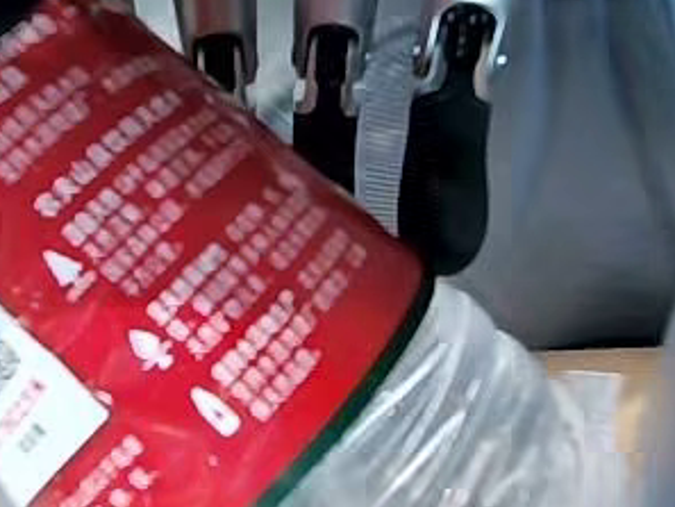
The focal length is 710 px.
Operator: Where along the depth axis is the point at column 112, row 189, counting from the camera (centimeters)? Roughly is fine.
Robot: I'd say 8 centimeters.
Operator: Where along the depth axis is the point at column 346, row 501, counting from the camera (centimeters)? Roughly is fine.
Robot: I'd say 8 centimeters.
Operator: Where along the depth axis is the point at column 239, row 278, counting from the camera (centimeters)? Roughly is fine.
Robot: I'd say 8 centimeters.
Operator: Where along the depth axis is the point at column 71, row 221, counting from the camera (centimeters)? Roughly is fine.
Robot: I'd say 7 centimeters.
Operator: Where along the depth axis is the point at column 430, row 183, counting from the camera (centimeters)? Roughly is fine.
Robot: I'd say 14 centimeters.
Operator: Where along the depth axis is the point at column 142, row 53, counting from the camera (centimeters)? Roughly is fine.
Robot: I'd say 9 centimeters.
